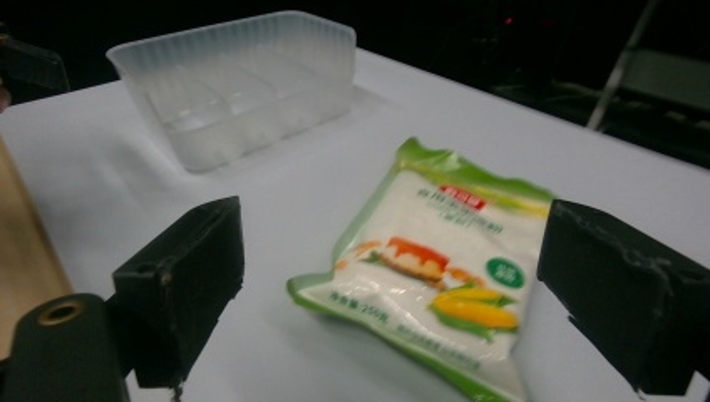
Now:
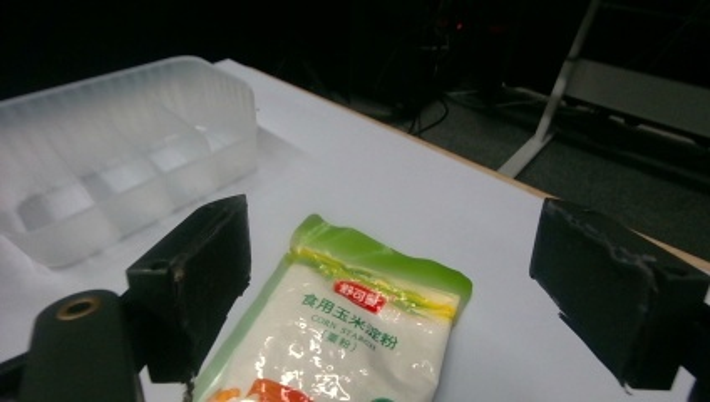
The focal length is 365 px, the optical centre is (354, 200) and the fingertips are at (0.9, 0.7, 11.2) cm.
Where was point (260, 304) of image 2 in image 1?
[380, 194]
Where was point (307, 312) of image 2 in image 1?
[423, 200]
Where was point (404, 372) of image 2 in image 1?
[513, 246]
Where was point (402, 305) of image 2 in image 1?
[502, 206]
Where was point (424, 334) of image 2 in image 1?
[525, 225]
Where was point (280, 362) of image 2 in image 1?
[409, 227]
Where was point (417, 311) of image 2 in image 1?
[517, 211]
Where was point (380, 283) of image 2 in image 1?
[480, 190]
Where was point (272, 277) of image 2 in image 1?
[383, 181]
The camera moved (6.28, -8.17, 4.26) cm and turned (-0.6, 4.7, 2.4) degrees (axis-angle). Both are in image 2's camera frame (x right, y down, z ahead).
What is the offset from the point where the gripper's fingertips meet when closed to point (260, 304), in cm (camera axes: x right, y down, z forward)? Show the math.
In image 1: (380, 194)
Lens distortion: small
Corrected for the turn = (380, 194) rotated by (0.6, -4.7, -2.4) degrees = (350, 190)
Parallax in y = 190 - 304 = -114 px
Pixels from centre = 190 - 200 = -10 px
Depth = (focal length * move down - pixels from centre * move ahead) / parallax = (365 * (-8.17) - (-10) * 4.26) / (-114) = (-2982.05 - (-42.6)) / (-114) = -2939.45 / (-114) = 25.8 cm
Right of the camera = (x - centre x) * depth / focal length = (260 - 354) * 25.8 / 365 = -6.6 cm
Down from the camera = (y - centre y) * depth / focal length = (304 - 200) * 25.8 / 365 = 7.4 cm
Offset = (right, down, depth) - fingertips = (-6.6, 7.4, 25.8) - (0.9, 0.7, 11.2) = (-7.5, 6.7, 14.6) cm
Between the fingers? no
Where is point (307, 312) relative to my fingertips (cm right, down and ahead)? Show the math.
In image 1: (423, 200)
Lens distortion: small
Corrected for the turn = (423, 200) rotated by (0.6, -4.7, -2.4) degrees = (392, 194)
Parallax in y = 194 - 312 = -118 px
Pixels from centre = 194 - 200 = -6 px
Depth = (focal length * move down - pixels from centre * move ahead) / parallax = (365 * (-8.17) - (-6) * 4.26) / (-118) = (-2982.05 - (-25.56)) / (-118) = -2956.49 / (-118) = 25.1 cm
Right of the camera = (x - centre x) * depth / focal length = (307 - 354) * 25.1 / 365 = -3.2 cm
Down from the camera = (y - centre y) * depth / focal length = (312 - 200) * 25.1 / 365 = 7.7 cm
Offset = (right, down, depth) - fingertips = (-3.2, 7.7, 25.1) - (0.9, 0.7, 11.2) = (-4.1, 7.0, 13.9) cm
Between the fingers? no
